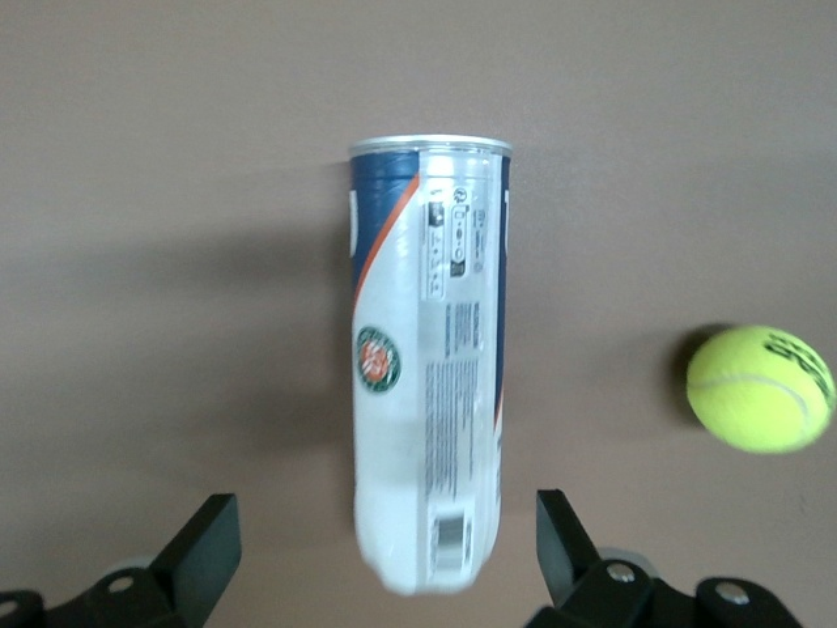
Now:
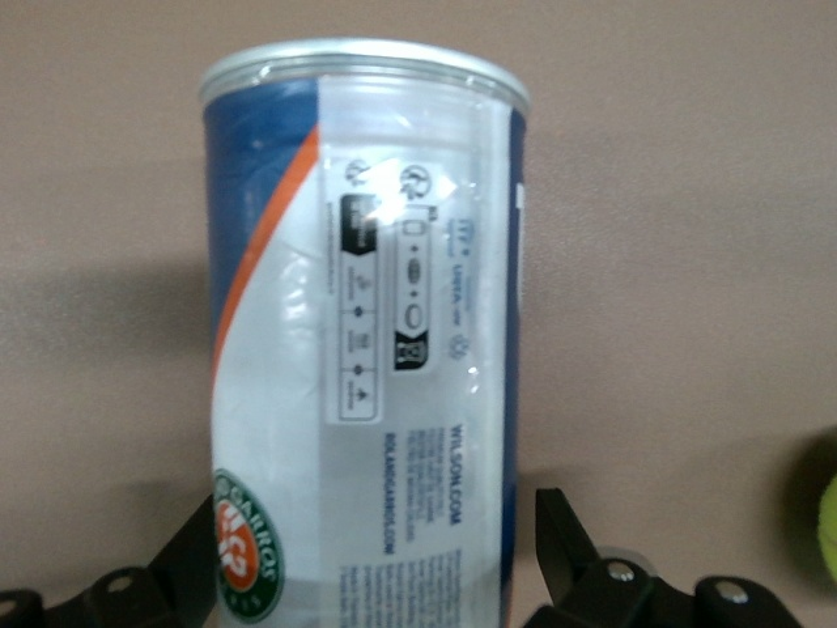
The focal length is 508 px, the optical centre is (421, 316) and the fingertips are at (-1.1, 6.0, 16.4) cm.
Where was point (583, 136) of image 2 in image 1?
[557, 152]
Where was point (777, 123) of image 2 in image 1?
[674, 143]
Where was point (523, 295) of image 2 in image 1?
[510, 243]
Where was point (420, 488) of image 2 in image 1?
[460, 330]
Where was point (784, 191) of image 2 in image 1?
[677, 184]
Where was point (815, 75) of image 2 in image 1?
[696, 115]
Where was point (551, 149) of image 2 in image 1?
[538, 159]
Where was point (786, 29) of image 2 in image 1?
[679, 88]
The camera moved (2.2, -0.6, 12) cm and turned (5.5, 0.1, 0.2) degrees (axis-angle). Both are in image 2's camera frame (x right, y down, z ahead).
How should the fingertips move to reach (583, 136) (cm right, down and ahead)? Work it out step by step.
In image 1: (557, 152)
Lens distortion: small
Corrected for the turn = (557, 152) rotated by (-5.5, -0.1, -0.2) degrees = (552, 204)
Parallax in y = 204 − 136 = 68 px
Pixels from centre = 204 − 316 = -112 px
Depth = (focal length × move down − pixels from centre × move ahead) / parallax = (508 × (-0.6) − (-112) × 12) / 68 = (-304.8 − (-1344)) / 68 = 1039.2 / 68 = 15.3 cm
Right of the camera = (x − centre x) × depth / focal length = (583 − 421) × 15.3 / 508 = 4.9 cm
Down from the camera = (y − centre y) × depth / focal length = (136 − 316) × 15.3 / 508 = -5.4 cm
Offset = (right, down, depth) − fingertips = (4.9, -5.4, 15.3) − (-1.1, 6.0, 16.4) = (6.0, -11.4, -1.1) cm
Between the fingers? no
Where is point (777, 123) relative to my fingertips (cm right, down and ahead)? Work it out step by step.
In image 1: (674, 143)
Lens distortion: small
Corrected for the turn = (674, 143) rotated by (-5.5, -0.1, -0.2) degrees = (665, 195)
Parallax in x = 665 − 777 = -112 px
Pixels from centre = 665 − 421 = 244 px
Depth = (focal length × move right − pixels from centre × move ahead) / parallax = (508 × 2.2 − 244 × 12) / (-112) = (1117.6 − 2928) / (-112) = -1810.4 / (-112) = 16.2 cm
Right of the camera ≈ 11.5 cm
Down from the camera ≈ -6.2 cm
Offset = (right, down, depth) − fingertips = (11.5, -6.2, 16.2) − (-1.1, 6.0, 16.4) = (12.6, -12.2, -0.2) cm
Between the fingers? no
